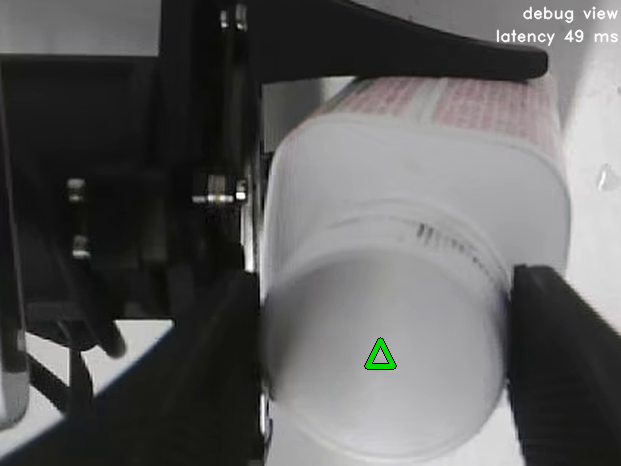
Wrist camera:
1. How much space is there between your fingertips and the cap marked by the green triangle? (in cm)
1.5
